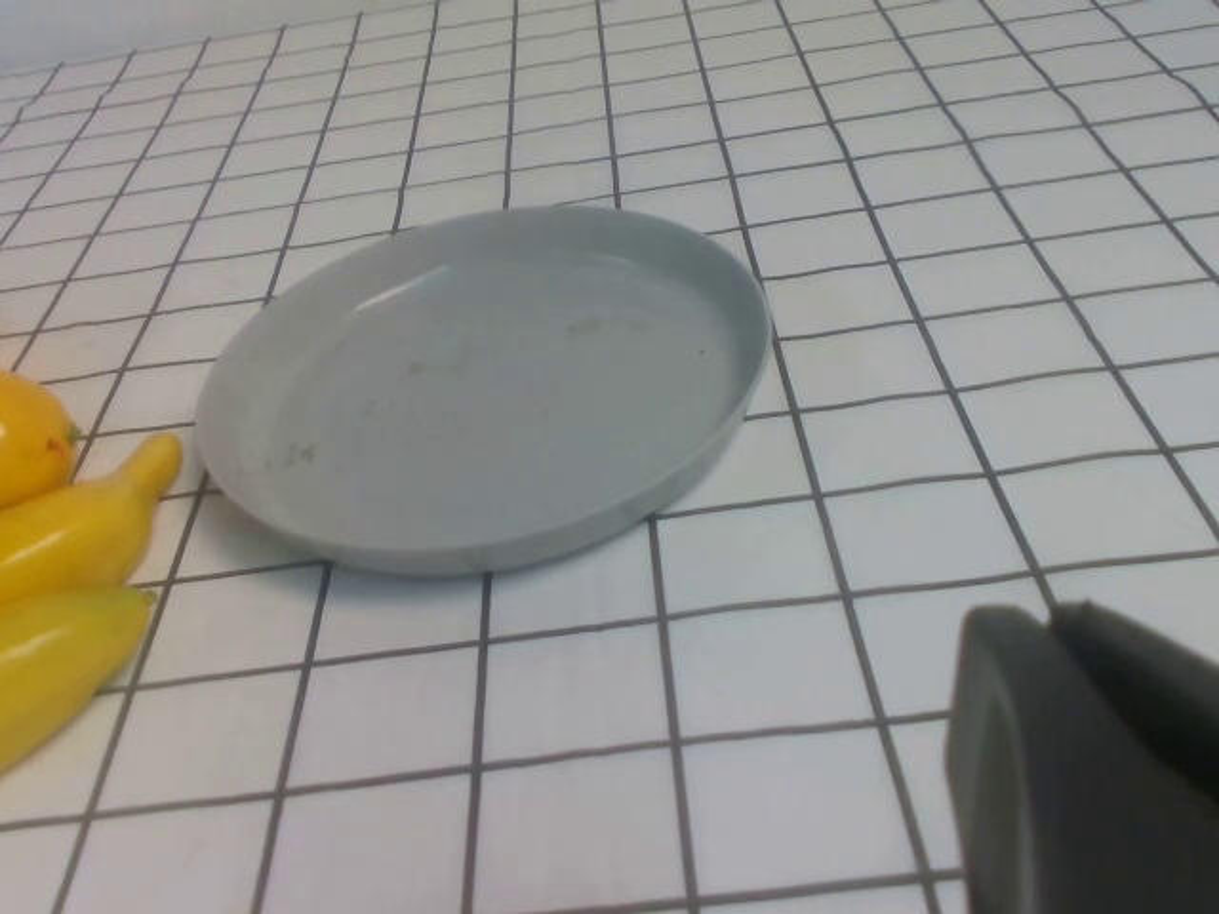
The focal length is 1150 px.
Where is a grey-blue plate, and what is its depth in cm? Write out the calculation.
Pixel: (486, 381)
Opposite edges: (203, 462), (770, 326)
Apparent size = sqrt((770 - 203)**2 + (462 - 326)**2) = 583 px
True size ~ 18.7 cm
Depth = focal length * true size / apparent size = 1150 * 18.7 / 583 = 36.9 cm
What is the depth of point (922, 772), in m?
0.263
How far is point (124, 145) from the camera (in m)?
0.621
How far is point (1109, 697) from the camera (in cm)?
9.4
